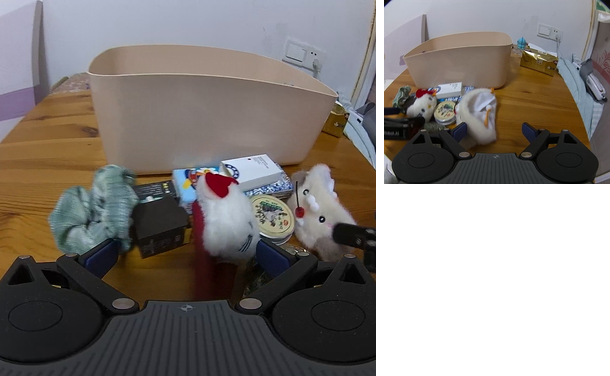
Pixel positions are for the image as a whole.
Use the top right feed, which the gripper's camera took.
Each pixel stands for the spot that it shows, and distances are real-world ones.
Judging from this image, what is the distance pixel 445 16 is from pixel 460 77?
2.071 ft

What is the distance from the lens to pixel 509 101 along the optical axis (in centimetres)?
24.4

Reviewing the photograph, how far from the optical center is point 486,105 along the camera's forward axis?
7.28 inches

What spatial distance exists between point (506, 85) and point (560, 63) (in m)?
0.329

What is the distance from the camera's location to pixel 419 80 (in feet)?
0.742

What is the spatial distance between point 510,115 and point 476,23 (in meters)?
0.613

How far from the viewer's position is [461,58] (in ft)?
0.619

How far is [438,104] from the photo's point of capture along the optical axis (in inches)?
7.99

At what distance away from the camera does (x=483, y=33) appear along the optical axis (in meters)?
0.320

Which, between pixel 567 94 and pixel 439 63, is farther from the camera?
pixel 567 94

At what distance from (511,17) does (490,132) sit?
0.633 m

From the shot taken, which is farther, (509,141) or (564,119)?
(564,119)

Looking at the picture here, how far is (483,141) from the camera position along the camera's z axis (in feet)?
0.502

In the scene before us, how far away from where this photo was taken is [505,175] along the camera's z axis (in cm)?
4.1

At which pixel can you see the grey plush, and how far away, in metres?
(434, 126), 0.158 metres

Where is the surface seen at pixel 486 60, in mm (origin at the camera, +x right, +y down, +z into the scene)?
(-19, -78, 198)

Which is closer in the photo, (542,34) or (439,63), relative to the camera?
(439,63)

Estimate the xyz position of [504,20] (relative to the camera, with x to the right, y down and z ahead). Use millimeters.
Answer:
(49, -473, 496)
